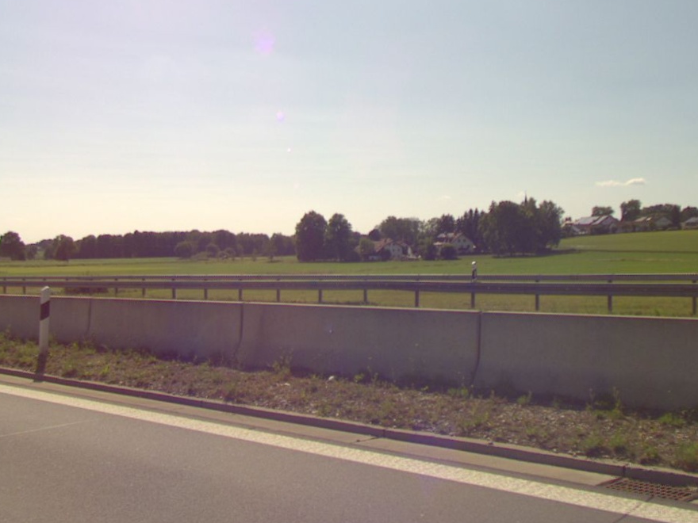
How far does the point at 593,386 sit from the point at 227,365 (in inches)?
183

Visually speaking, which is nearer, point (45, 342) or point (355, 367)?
point (355, 367)

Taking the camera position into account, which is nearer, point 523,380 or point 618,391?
point 618,391

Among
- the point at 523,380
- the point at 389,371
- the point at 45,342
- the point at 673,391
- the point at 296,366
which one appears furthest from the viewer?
the point at 45,342

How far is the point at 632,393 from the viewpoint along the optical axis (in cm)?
701

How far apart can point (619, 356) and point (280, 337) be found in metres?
4.18

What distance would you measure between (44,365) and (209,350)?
2655mm

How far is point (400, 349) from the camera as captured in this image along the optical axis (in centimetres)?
871

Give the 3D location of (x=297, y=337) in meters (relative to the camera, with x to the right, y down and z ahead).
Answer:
(-0.64, 0.90, 9.68)

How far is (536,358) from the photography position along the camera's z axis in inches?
305

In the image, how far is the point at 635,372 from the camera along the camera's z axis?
715 cm

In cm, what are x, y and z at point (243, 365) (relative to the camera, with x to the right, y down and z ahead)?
(-135, 129, 1000)

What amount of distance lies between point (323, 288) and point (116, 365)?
15.7 meters

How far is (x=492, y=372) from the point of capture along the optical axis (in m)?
7.95

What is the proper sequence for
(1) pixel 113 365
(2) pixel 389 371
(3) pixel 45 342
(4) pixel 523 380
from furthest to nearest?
1. (3) pixel 45 342
2. (1) pixel 113 365
3. (2) pixel 389 371
4. (4) pixel 523 380

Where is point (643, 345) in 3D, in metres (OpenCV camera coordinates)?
(2.59, 0.71, 7.14)

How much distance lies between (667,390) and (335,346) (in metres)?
3.74

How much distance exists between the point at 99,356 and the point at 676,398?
7.89m

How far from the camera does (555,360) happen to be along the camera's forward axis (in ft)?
25.0

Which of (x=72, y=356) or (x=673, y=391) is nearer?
(x=673, y=391)

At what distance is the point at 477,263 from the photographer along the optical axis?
22641 mm

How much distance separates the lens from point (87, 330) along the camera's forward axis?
40.8 ft

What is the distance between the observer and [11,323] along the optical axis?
45.9ft
